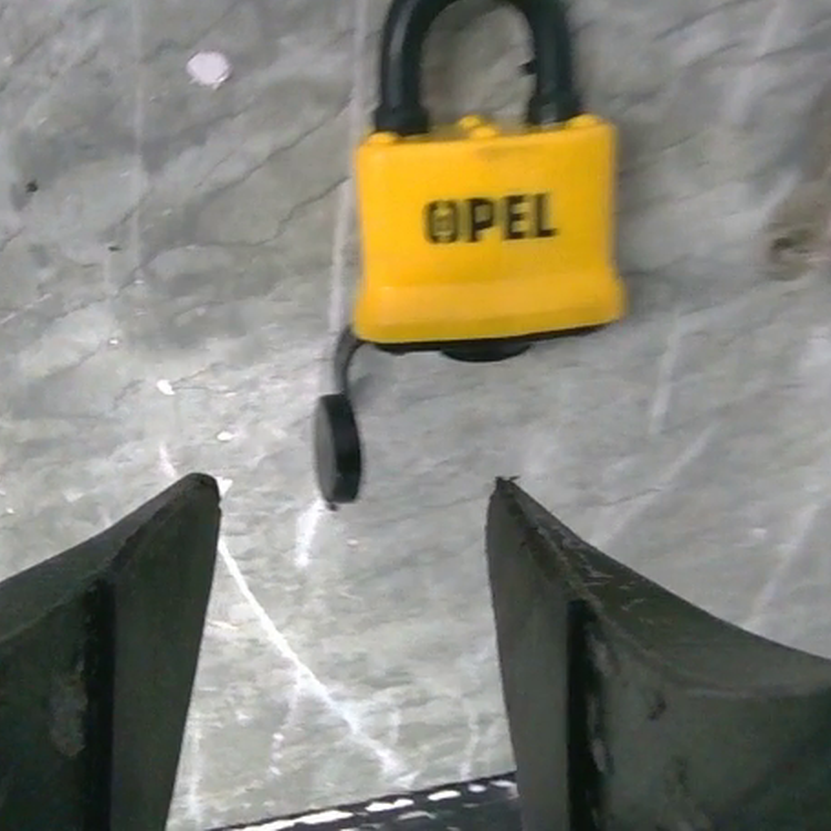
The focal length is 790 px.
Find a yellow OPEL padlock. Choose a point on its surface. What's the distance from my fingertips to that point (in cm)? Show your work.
Where the fingertips would meet: at (351, 490), depth ≈ 14.9 cm
Yellow OPEL padlock: at (490, 274), depth ≈ 13.6 cm
Ahead = object depth − fingertip depth = 13.6 − 14.9 = -1.3 cm
Right of the fingertips ≈ 2.4 cm
Down from the fingertips ≈ -3.9 cm
Total distance = √(ahead² + right² + down²) = √((-1.3)² + 2.4² + (-3.9)²) = 4.8 cm
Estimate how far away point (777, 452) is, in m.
0.193
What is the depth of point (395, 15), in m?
0.129
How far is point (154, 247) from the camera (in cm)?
16.0
